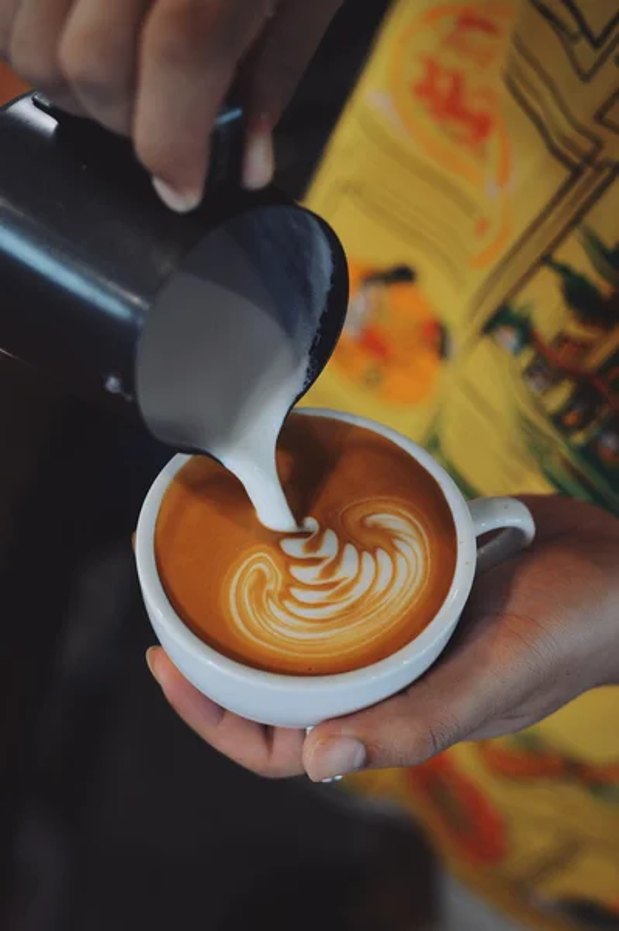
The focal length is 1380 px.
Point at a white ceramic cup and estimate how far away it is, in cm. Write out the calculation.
Position in the image: (345, 685)
Edges: (177, 666), (534, 532)
Size in the image = √((534 − 177)² + (666 − 532)²) = 381 px
Physical size ≈ 11.7 cm
Depth = focal length × physical size / size in the image = 1380 × 11.7 / 381 = 42.4 cm
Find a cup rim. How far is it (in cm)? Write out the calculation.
Position in the image: (315, 680)
Edges: (145, 599), (473, 559)
Size in the image = √((473 − 145)² + (599 − 559)²) = 330 px
Physical size ≈ 10.4 cm
Depth = focal length × physical size / size in the image = 1380 × 10.4 / 330 = 43.5 cm
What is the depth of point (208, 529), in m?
0.46
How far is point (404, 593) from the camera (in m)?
0.44
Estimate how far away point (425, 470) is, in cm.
47.4
